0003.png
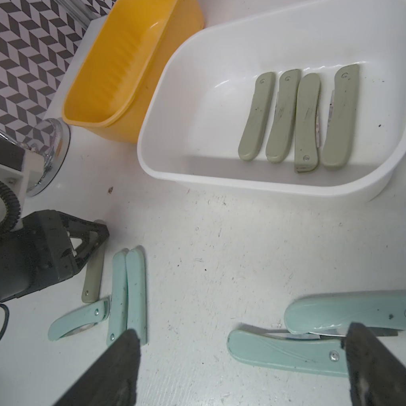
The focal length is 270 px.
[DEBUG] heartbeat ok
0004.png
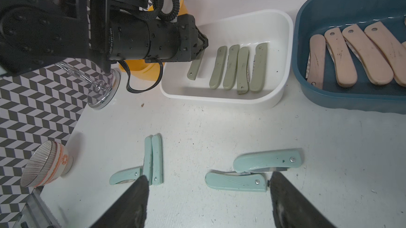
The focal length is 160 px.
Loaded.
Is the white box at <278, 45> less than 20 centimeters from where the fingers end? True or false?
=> false
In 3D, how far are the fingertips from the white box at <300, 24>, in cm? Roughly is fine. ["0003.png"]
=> 26 centimeters
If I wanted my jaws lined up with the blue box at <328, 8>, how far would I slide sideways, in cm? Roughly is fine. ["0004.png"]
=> right: 20 centimeters
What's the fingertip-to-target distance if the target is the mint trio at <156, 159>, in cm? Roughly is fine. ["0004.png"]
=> 25 centimeters
